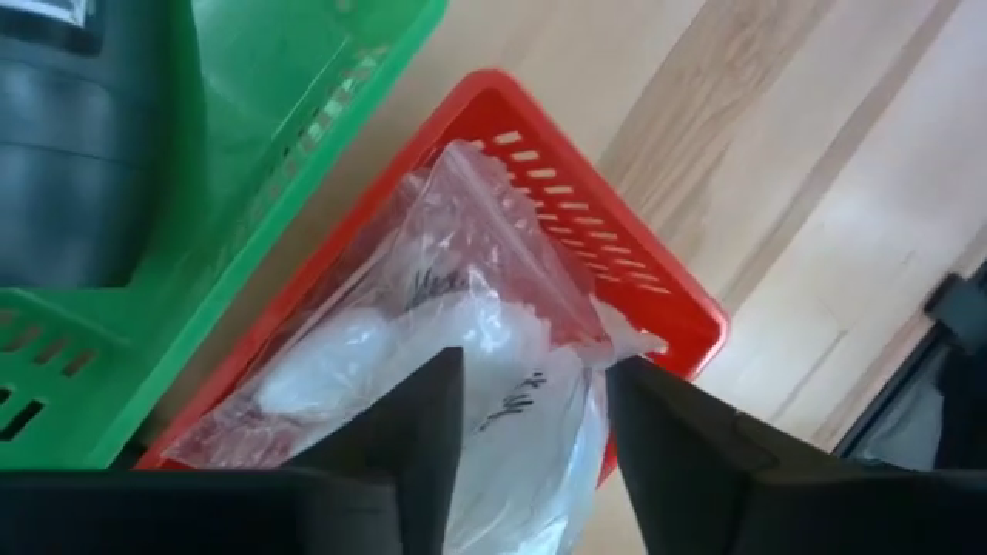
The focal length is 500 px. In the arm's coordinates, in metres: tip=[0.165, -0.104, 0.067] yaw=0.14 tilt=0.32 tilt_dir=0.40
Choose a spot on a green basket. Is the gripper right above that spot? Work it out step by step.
Green basket: pixel (286, 71)
Spot straight below the gripper: (500, 324)
Gap right in the picture ~ -0.052 m
Gap up in the picture ~ 0.069 m
Picture right, in the arm's axes = (cos(yaw), sin(yaw)) = (cos(0.14), sin(0.14)) = (0.990, 0.140)
Picture up, in the arm's axes = (-sin(yaw), cos(yaw)) = (-0.140, 0.990)
Move = gap right * picture right + gap up * picture up = -0.052 * (0.990, 0.140) + 0.069 * (-0.140, 0.990) = (-0.061, 0.061) m
New position = tip + move = (0.165, -0.104) + (-0.061, 0.061) = (0.104, -0.043) m
Length of the move = sqrt((-0.061)**2 + 0.061**2) = 0.086 m
Lined up (within 0.02 m)? 0.086 >= 0.02, so no
